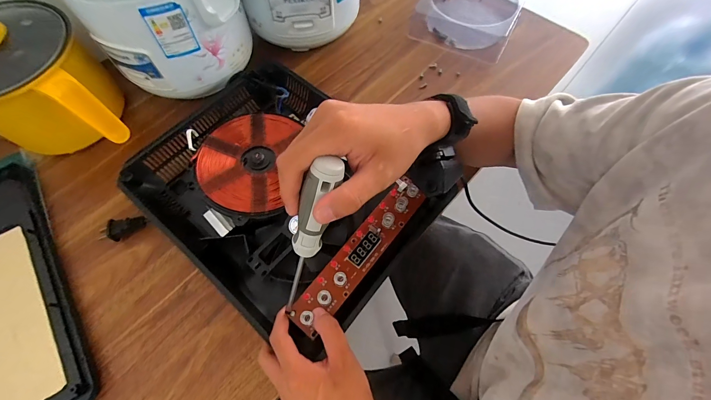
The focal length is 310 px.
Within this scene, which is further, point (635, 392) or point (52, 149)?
point (52, 149)

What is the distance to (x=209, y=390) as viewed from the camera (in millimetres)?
328

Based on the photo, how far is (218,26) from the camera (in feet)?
1.343

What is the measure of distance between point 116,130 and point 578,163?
568 mm

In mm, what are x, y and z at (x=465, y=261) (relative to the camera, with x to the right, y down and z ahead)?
(198, 111, 550)

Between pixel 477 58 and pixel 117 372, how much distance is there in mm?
674

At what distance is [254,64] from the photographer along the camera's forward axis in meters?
0.527

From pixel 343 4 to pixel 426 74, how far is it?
0.173m

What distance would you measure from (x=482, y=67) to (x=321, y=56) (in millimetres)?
280

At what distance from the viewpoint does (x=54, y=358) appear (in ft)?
1.096

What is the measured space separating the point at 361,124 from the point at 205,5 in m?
0.321

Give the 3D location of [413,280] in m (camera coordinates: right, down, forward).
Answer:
(0.109, 0.150, 0.573)

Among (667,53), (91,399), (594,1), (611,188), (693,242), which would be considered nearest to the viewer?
(693,242)

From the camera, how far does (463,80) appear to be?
0.516m

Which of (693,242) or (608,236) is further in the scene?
(608,236)

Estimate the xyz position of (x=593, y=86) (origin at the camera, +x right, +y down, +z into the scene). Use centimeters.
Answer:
(86.1, -41.0, 110.8)

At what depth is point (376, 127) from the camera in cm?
21.1

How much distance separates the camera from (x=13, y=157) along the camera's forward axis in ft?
1.455

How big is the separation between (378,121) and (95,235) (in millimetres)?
408

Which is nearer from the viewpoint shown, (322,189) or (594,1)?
(322,189)

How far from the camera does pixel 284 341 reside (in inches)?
11.43

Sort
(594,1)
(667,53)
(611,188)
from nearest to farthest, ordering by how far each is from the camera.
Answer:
1. (611,188)
2. (594,1)
3. (667,53)

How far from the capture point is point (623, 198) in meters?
0.262
